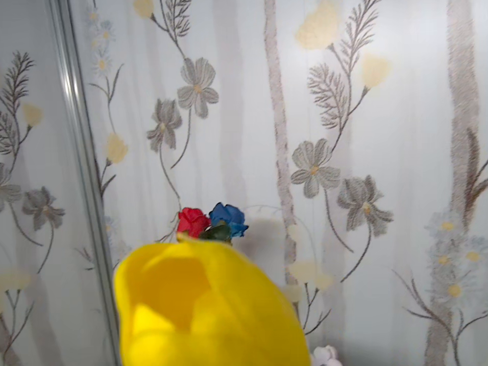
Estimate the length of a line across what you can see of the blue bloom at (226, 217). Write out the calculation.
True size: about 6.4 cm
Edge pixels: (212, 209), (246, 229)
Size in the image = sqrt((246 - 212)^2 + (229 - 209)^2) = 39 px
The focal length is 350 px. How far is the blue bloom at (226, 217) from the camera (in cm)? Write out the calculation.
Distance from the camera = focal length * true size / size in the image = 350 * 6.4 / 39 = 57.4 cm
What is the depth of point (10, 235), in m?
0.77
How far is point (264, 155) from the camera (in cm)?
67.0
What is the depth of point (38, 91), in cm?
80.2
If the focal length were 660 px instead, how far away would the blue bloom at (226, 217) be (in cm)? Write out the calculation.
Distance from the camera = focal length * true size / size in the image = 660 * 6.4 / 39 = 108.3 cm
